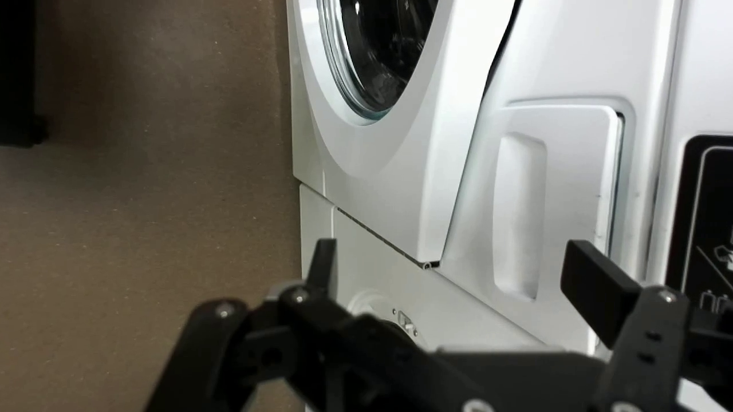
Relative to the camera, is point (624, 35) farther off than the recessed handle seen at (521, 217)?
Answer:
No
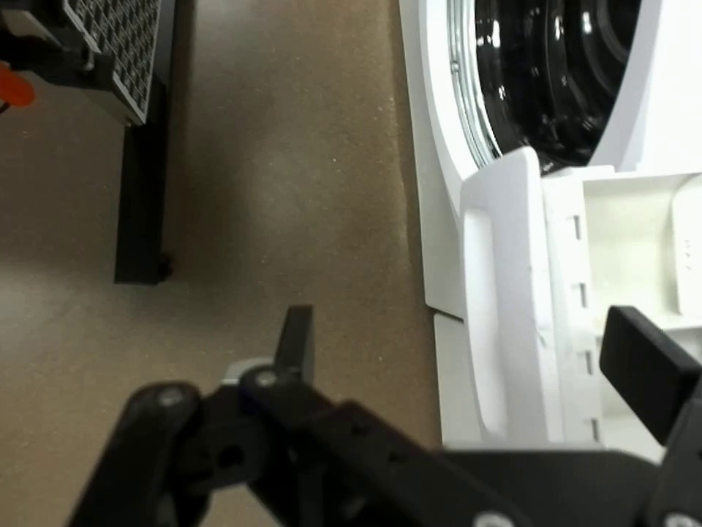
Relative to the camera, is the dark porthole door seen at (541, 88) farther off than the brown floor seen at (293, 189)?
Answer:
No
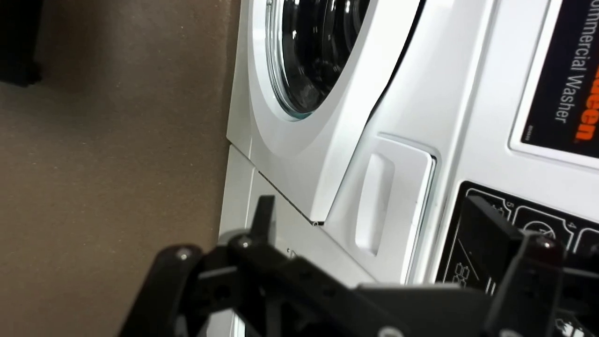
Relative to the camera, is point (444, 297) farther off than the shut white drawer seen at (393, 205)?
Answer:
No
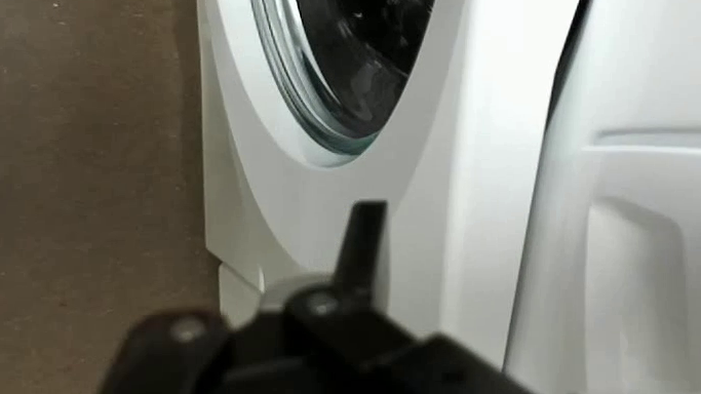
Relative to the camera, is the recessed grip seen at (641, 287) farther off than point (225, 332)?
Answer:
Yes
